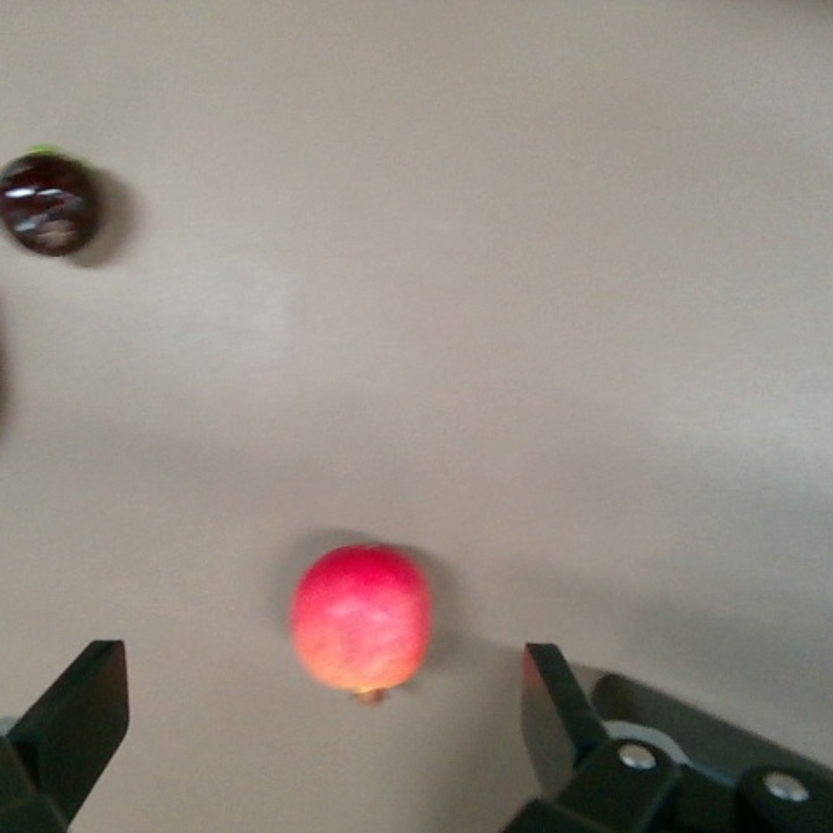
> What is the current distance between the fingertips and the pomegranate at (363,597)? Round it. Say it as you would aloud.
Seven inches
